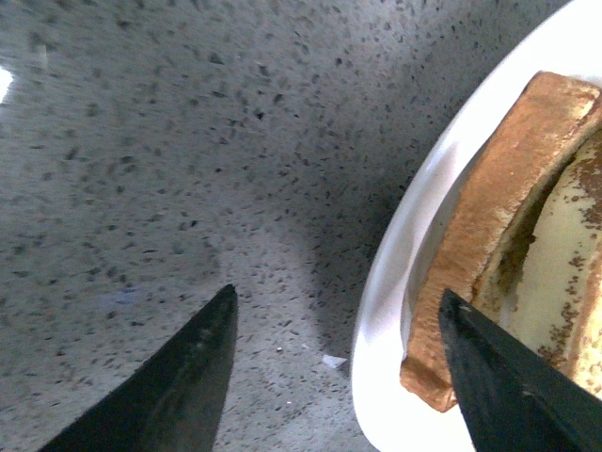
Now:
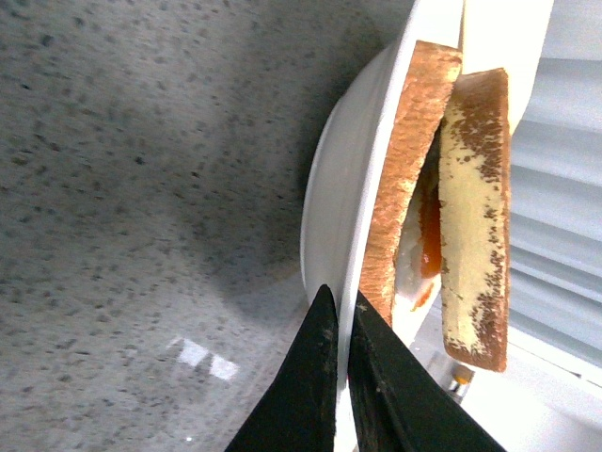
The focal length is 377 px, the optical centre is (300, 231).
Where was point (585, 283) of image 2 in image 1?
out of view
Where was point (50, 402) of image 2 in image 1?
[270, 368]
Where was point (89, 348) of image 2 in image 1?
[302, 330]
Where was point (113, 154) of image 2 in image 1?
[345, 168]
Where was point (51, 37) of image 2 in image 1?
[319, 75]
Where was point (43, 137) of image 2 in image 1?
[301, 154]
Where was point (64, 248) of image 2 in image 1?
[300, 244]
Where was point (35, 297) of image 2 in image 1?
[275, 282]
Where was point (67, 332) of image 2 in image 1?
[290, 314]
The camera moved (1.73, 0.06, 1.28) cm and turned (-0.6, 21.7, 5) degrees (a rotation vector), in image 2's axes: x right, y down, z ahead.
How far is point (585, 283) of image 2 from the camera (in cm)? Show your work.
Match in image 1: out of view, so can't triangulate
Estimated depth ~ 83.3 cm
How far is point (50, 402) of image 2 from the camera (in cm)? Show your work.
Match in image 1: (270, 368)
Lens distortion: small
Without the rotation = (270, 368) rotated by (0.6, -21.7, -5) degrees = (129, 386)
Parallax in x = 129 - 50 = 79 px
Pixels from centre = 129 - 300 = -171 px
Depth = (focal length * move right - pixels from centre * move ahead) / parallax = (377 * 1.73 - (-171) * 1.28) / 79 = (652.21 - (-218.88)) / 79 = 871.09 / 79 = 11.0 cm
